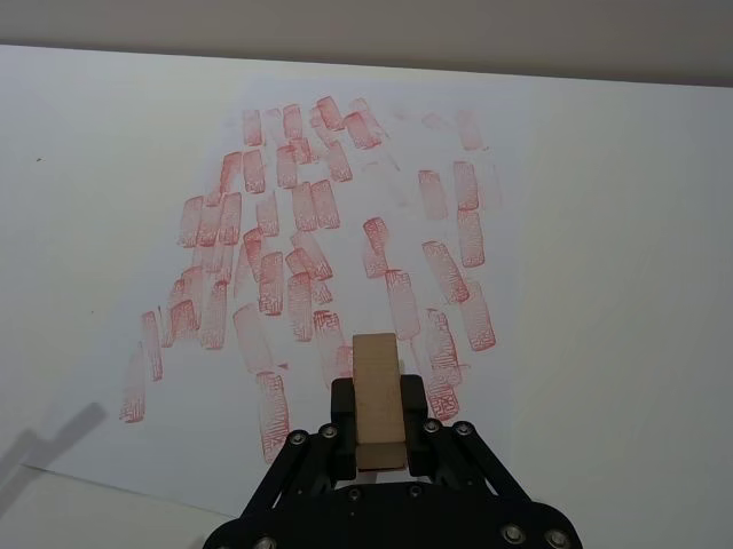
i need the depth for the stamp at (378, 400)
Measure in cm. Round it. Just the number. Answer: 16
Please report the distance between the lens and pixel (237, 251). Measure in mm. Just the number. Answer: 258
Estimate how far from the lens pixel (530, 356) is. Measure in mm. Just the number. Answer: 207
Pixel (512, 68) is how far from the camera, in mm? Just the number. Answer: 329
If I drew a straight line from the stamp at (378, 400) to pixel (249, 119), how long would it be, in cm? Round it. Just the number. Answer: 24
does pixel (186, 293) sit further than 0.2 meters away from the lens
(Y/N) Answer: Y
